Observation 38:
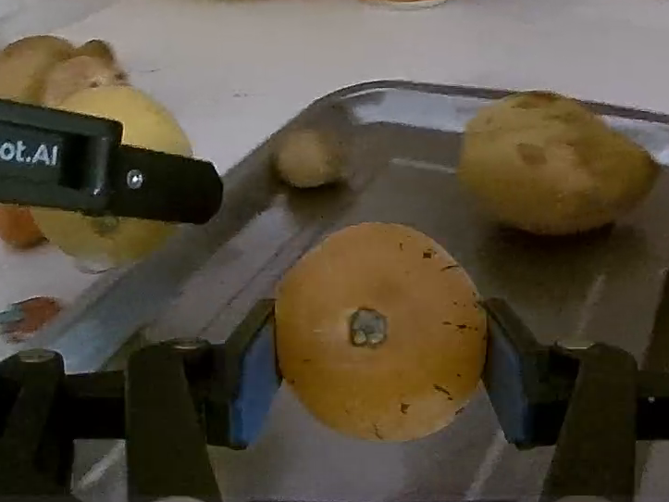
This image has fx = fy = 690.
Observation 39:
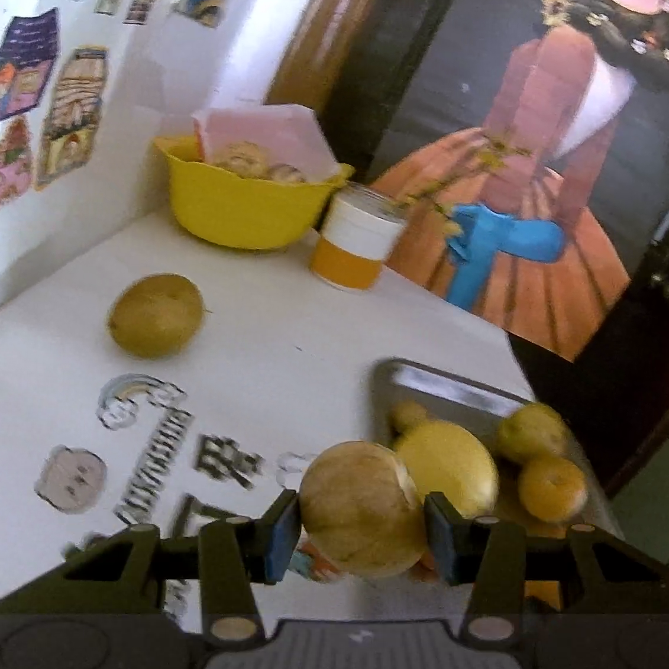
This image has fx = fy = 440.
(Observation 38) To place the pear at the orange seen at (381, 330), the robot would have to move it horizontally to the left in the image.
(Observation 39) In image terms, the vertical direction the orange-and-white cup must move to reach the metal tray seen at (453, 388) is down.
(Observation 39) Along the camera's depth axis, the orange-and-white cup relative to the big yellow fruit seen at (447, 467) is farther.
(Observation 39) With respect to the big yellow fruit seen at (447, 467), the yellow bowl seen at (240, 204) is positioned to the left in the frame.
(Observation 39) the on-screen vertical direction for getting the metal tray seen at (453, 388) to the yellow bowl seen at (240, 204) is up
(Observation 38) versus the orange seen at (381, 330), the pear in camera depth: farther
